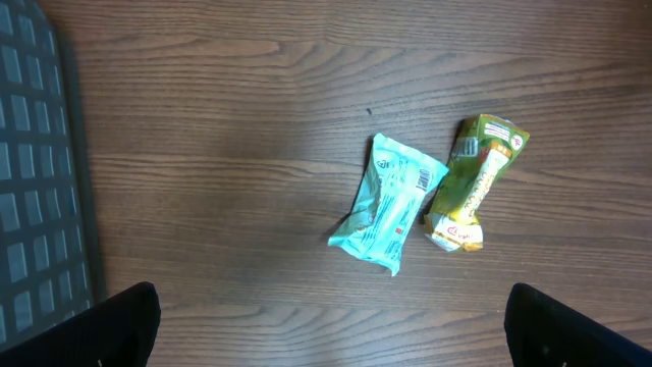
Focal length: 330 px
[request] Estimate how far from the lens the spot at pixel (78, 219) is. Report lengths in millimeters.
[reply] 329 millimeters
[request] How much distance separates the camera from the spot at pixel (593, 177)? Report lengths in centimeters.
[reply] 36 centimeters
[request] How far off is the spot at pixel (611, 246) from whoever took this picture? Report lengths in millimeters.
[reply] 367 millimeters
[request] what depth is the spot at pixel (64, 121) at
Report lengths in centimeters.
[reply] 32 centimeters
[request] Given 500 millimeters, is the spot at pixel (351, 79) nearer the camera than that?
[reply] Yes
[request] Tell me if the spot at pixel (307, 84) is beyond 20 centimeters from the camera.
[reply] Yes
